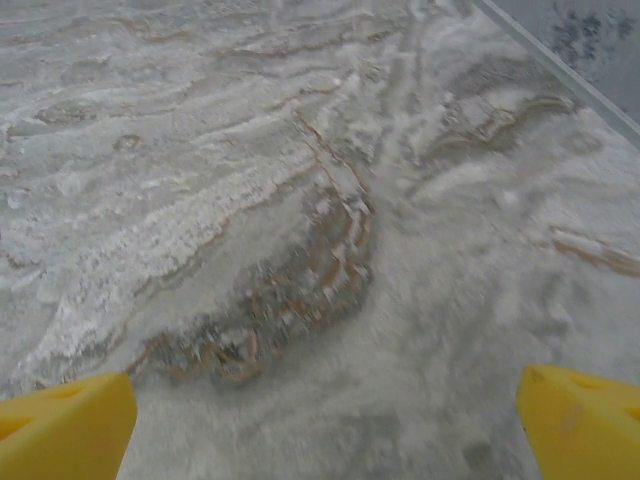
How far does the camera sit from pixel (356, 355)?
Around 15.4 centimetres.
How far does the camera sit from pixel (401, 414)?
Around 14.2 centimetres.
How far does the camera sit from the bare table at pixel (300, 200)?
Around 19.0 centimetres.
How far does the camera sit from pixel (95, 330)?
Around 16.7 centimetres.
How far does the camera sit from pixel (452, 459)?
Around 13.5 centimetres.
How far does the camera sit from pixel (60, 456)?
Around 7.0 centimetres.
